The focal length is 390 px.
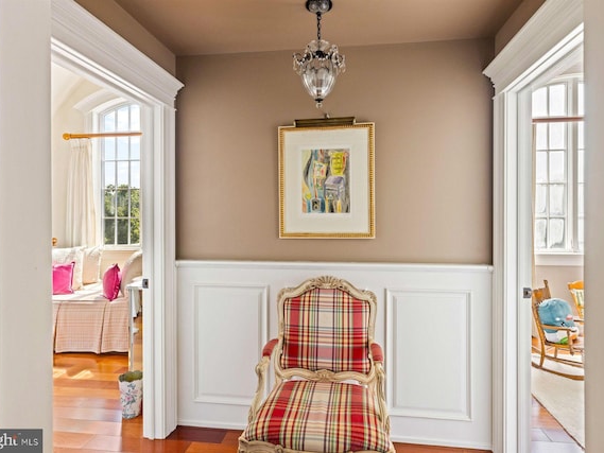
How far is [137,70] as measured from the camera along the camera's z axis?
7.25ft

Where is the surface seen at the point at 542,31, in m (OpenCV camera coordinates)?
(1.07, -0.87, 1.71)

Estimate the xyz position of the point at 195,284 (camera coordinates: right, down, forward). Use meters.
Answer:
(-0.73, 0.40, 2.71)

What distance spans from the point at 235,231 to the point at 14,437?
6.88 ft

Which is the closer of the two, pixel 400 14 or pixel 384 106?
pixel 400 14

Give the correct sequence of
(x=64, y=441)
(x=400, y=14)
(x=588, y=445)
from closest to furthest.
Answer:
(x=588, y=445) → (x=400, y=14) → (x=64, y=441)

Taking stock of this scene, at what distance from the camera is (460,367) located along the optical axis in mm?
2449

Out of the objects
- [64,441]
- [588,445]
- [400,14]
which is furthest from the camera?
[64,441]

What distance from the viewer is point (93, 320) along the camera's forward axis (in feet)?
13.5

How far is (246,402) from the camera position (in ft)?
8.67

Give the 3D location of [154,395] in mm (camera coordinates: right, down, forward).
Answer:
(-963, 1102, 2569)

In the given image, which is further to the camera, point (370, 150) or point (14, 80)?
point (370, 150)

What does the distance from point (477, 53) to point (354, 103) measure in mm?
817

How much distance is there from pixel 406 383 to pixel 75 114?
16.8 ft

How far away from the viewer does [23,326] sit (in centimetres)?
62

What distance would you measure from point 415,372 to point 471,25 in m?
2.13

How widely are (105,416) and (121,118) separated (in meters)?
3.85

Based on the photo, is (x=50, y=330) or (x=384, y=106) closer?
(x=50, y=330)

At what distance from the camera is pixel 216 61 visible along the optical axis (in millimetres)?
2683

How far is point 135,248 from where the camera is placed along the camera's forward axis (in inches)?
199

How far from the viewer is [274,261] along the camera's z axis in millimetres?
2635

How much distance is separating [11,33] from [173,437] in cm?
262

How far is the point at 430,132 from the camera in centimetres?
248
